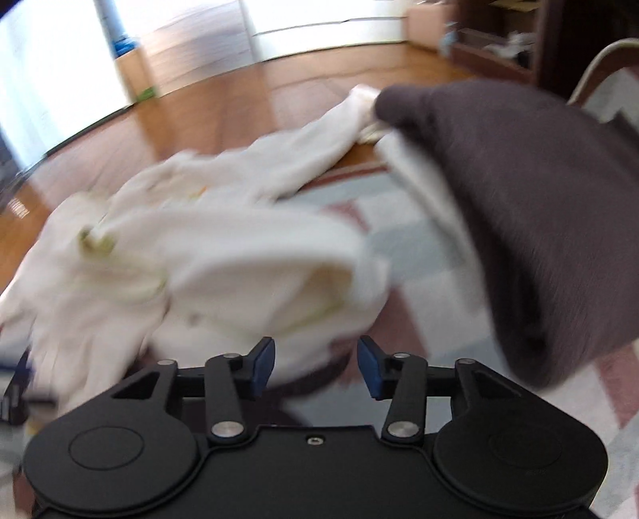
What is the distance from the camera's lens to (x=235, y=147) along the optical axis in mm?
481

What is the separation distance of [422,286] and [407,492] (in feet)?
0.698

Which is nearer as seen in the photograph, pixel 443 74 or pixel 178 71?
pixel 443 74

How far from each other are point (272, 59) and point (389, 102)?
1.137 metres

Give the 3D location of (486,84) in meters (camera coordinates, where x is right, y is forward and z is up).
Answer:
(0.151, 0.188, 0.167)

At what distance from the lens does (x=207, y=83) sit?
0.951m

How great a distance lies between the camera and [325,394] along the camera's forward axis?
0.653ft

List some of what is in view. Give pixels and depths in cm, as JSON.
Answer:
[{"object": "floor", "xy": [239, 103], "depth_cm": 65.3}, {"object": "blanket", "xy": [418, 256], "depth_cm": 25.4}]

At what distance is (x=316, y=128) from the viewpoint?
409 mm

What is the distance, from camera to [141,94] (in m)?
1.035

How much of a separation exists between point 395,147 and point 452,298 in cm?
17.4

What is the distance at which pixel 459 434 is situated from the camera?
0.052m

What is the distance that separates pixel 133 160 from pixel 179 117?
0.766 feet

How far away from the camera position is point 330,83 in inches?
25.35

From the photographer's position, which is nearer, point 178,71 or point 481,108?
point 481,108

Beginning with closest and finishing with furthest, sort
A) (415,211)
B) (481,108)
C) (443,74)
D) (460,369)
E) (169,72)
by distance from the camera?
(460,369) → (481,108) → (415,211) → (443,74) → (169,72)

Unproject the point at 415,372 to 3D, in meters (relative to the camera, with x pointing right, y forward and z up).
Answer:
(0.031, 0.083, -0.029)

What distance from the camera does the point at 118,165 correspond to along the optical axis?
1.913ft
